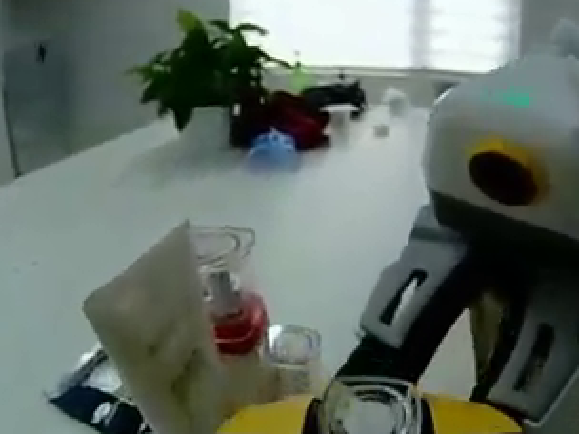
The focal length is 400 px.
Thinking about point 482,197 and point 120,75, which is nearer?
point 482,197

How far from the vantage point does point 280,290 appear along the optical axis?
43.7 cm

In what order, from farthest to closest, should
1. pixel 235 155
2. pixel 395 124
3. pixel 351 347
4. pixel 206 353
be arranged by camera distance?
pixel 395 124, pixel 235 155, pixel 351 347, pixel 206 353

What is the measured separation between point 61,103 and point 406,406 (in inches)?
128.45

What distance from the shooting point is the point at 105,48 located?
244.1cm

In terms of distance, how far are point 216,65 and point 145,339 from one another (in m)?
0.96

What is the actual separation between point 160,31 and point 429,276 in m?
2.66

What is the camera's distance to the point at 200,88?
0.92 metres

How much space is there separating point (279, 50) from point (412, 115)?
1.12 m

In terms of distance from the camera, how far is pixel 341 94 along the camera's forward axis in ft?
4.99

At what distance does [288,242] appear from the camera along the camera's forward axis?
541 mm

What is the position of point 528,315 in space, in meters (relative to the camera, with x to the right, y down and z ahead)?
(0.085, 0.036, 0.124)

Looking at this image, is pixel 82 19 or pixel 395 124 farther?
pixel 82 19

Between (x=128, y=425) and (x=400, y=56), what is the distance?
90.09 inches

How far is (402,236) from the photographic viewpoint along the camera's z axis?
1.772ft

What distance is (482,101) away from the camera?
0.350 ft

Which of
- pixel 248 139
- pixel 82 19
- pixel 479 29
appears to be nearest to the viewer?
pixel 248 139

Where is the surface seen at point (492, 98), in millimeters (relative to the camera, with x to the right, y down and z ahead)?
(59, -36, 105)

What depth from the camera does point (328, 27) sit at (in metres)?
2.17

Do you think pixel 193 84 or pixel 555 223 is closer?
pixel 555 223

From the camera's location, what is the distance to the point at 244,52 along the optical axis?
3.193ft

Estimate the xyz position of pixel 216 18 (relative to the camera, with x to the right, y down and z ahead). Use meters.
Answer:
(-0.489, -1.212, 2.246)

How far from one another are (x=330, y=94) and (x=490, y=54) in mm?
1188
